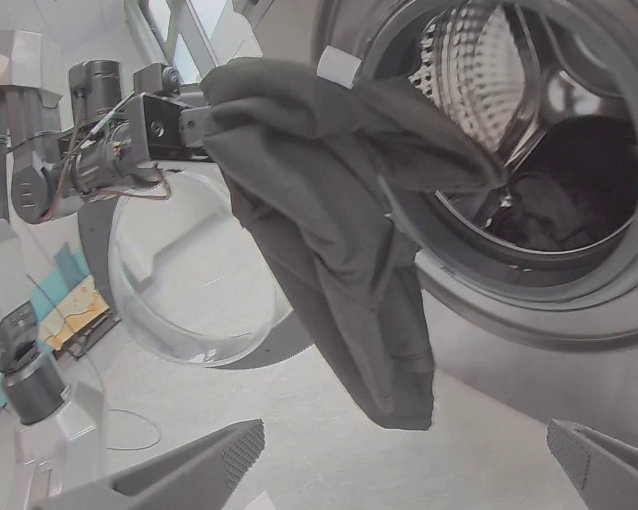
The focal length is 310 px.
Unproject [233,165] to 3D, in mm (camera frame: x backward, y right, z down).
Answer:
(-193, -55, -56)

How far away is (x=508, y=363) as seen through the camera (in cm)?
37.1

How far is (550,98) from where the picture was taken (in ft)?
1.15

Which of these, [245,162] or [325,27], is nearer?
[245,162]

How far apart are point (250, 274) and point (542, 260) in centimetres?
40.9

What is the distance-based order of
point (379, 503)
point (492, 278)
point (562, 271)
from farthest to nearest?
point (379, 503) → point (492, 278) → point (562, 271)

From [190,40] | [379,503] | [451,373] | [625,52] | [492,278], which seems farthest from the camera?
[190,40]

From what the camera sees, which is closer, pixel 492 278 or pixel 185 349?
pixel 492 278

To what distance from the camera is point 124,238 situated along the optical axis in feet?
1.44

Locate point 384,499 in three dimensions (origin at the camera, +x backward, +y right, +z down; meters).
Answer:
(-0.440, 0.094, 0.437)

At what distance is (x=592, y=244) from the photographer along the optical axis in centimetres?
24.5

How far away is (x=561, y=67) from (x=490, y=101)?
0.15 metres

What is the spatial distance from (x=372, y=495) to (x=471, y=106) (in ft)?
2.49

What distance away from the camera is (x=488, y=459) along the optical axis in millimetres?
397

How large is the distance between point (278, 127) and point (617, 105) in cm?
45.7

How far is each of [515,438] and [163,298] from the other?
25.13 inches

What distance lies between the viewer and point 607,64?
0.11 meters

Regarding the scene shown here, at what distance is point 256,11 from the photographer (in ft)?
1.16

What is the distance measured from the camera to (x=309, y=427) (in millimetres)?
665

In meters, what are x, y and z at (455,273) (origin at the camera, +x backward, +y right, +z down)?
(-0.361, 0.173, 0.023)

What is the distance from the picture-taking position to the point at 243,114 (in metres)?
0.19

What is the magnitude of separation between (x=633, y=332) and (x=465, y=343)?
0.28 metres

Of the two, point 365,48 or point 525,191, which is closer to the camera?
point 365,48
